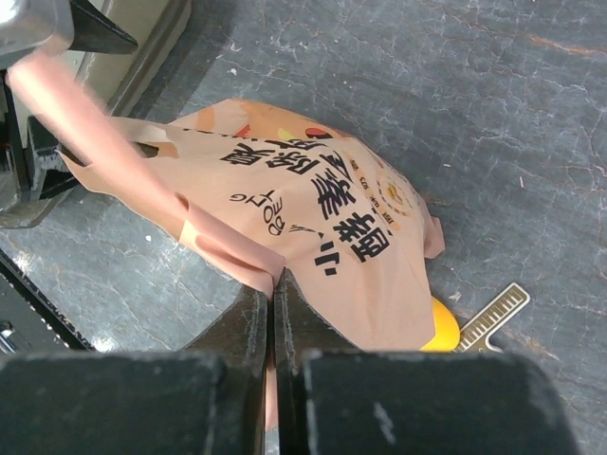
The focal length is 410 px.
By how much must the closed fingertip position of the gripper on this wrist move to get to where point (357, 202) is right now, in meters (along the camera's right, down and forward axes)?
(0.037, -0.030, 0.052)

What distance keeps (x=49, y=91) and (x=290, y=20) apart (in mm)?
356

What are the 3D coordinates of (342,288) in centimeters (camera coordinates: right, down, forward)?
(1.6, 2.5, 16.9)

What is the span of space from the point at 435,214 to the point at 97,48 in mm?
309

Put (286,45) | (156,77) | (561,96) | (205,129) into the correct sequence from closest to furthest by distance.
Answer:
(205,129) → (561,96) → (286,45) → (156,77)

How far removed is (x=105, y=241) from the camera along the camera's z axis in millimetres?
461

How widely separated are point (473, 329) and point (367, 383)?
39.1 cm

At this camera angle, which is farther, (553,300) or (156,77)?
(156,77)

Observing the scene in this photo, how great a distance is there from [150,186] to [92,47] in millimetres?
196

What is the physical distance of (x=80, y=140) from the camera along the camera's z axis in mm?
107

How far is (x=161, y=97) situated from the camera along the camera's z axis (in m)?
0.440

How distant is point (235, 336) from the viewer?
85 mm

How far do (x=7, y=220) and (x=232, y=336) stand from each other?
0.432m

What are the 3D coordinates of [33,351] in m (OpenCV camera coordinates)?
(-0.337, 0.155, 0.484)

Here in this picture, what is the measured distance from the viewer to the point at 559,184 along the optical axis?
0.372 metres

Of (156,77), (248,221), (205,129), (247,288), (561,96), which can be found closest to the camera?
(247,288)

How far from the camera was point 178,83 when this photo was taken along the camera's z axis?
43.6 centimetres

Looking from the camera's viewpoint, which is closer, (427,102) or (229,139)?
(229,139)

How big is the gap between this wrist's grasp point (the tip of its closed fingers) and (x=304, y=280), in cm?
1.4

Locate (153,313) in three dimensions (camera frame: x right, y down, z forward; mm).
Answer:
(-171, 97, 452)

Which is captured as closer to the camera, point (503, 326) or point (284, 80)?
point (503, 326)

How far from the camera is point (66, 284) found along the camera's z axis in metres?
0.473

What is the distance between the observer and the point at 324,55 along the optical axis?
40.6 centimetres

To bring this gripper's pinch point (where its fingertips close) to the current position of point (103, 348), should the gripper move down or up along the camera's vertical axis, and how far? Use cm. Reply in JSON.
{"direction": "down", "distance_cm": 12.5}

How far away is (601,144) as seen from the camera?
14.38 inches

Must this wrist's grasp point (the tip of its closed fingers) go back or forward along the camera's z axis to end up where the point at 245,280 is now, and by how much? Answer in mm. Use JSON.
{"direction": "back", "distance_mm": 31}

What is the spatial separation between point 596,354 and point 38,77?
0.448 m
